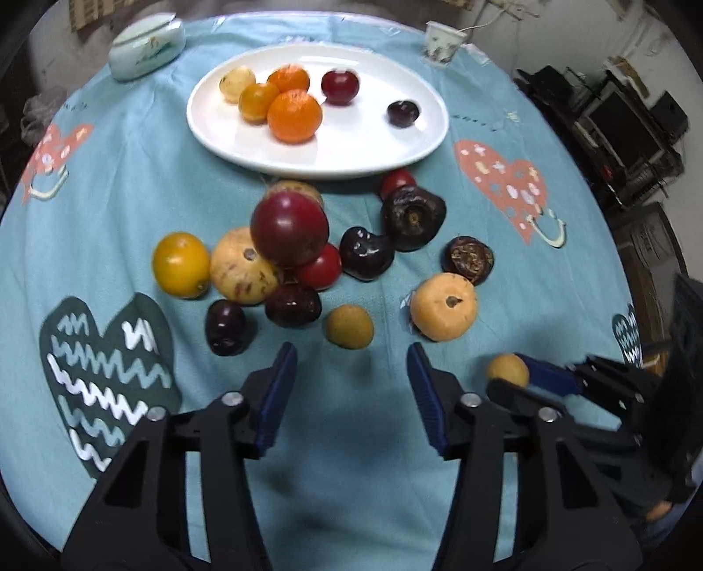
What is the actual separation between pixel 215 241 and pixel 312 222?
85 millimetres

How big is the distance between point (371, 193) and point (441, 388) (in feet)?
0.529

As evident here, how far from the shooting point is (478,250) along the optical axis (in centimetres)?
18.7

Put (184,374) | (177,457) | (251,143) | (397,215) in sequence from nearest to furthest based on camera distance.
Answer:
(177,457)
(184,374)
(397,215)
(251,143)

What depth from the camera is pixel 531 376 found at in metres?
0.143

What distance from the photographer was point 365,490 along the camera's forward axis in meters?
0.127

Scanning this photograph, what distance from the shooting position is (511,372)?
0.449 ft

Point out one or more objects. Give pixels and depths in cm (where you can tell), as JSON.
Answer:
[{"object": "patterned cup", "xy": [441, 42]}, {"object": "white oval plate", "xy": [408, 153]}, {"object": "red plum", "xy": [339, 86], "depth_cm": 21.1}, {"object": "dark plum", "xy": [402, 113], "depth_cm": 21.7}, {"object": "pale lidded bowl", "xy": [146, 45]}]

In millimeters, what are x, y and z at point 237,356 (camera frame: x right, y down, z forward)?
(-67, 46, 144)

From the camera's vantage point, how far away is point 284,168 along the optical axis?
0.524 feet

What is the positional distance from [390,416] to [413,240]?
0.118m

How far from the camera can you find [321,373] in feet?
0.499

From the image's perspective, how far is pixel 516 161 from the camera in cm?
27.8

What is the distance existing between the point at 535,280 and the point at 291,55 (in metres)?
0.378

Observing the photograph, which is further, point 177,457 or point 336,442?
point 336,442

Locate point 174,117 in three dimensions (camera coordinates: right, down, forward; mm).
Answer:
(-183, -167, 197)

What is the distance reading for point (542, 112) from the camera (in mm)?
784

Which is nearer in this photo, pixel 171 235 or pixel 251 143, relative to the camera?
pixel 171 235
